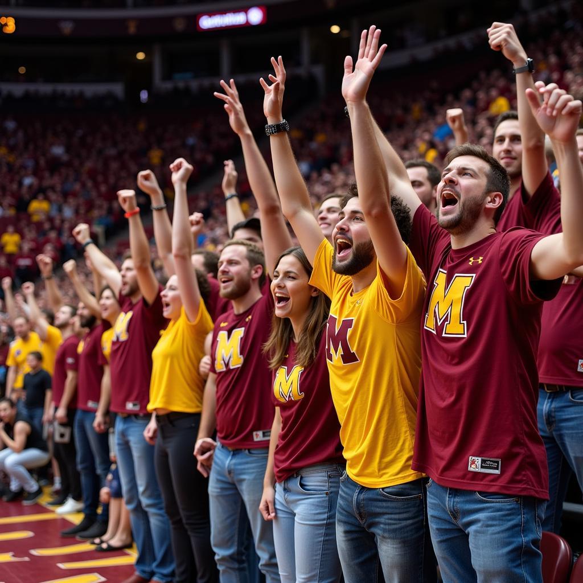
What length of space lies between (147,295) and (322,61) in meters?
20.5

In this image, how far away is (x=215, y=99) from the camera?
76.9 ft

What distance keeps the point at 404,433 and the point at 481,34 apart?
18.2 metres

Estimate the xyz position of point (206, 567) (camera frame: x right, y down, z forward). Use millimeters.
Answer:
(-470, 1535, 4062)

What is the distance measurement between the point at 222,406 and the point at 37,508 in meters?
4.24

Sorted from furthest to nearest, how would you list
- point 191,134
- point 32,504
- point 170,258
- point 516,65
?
1. point 191,134
2. point 32,504
3. point 170,258
4. point 516,65

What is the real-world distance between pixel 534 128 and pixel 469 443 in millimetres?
1304

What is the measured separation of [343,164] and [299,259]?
11960mm

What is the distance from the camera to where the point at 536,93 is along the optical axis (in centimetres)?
211

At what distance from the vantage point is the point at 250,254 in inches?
152

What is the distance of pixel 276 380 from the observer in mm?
3143

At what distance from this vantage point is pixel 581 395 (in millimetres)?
2809

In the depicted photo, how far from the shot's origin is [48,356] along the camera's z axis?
817 centimetres

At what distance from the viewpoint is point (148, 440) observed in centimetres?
443

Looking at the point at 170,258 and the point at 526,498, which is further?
the point at 170,258

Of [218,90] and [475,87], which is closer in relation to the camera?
[475,87]

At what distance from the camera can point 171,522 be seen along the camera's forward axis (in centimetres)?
430

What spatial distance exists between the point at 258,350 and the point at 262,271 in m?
0.48

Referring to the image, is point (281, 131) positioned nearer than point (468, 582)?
No

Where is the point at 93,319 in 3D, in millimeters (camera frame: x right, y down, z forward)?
(-1725, 245, 6348)

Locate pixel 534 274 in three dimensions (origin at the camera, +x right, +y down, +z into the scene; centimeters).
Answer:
(71, -5, 214)

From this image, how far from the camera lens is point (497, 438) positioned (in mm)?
2162

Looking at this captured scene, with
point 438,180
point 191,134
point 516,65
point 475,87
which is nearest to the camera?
point 516,65
